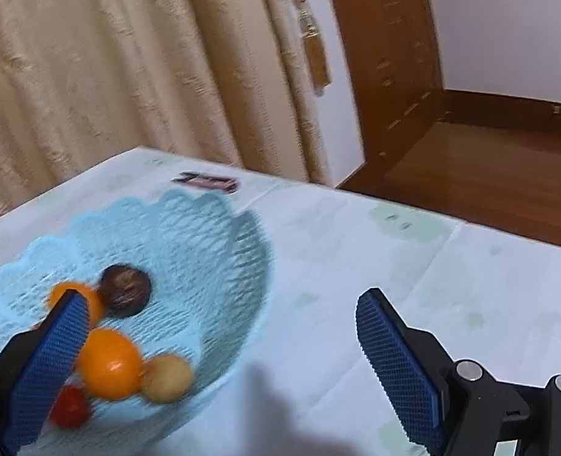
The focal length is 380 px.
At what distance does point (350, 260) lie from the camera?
0.804 feet

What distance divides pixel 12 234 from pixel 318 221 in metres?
0.390

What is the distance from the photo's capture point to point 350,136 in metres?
1.468

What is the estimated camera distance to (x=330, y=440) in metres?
0.148

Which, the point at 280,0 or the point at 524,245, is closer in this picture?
the point at 524,245

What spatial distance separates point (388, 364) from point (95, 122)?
0.809 meters

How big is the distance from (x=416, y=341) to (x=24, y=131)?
0.742 metres

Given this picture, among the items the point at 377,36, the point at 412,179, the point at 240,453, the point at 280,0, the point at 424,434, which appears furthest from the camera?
the point at 412,179

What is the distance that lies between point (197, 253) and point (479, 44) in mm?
2221

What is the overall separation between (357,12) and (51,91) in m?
1.221

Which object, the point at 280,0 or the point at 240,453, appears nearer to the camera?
the point at 240,453

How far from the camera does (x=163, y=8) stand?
2.246 feet

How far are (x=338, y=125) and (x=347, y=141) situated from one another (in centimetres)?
9.4

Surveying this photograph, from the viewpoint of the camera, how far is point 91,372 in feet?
0.542

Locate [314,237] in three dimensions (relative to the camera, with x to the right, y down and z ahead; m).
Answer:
(0.025, 0.007, 0.275)

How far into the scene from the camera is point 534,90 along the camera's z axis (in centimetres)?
169.5

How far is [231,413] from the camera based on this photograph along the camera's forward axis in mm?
170

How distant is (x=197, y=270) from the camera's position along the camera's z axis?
0.248 meters

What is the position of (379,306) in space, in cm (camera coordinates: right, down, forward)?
(2.8, 2.2, 10.4)

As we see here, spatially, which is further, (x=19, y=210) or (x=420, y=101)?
(x=420, y=101)

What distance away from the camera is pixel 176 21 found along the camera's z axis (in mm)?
705

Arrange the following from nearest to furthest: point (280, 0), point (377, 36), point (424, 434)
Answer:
point (424, 434) < point (280, 0) < point (377, 36)

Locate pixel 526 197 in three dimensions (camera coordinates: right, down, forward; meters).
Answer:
(1.081, -0.100, 1.394)
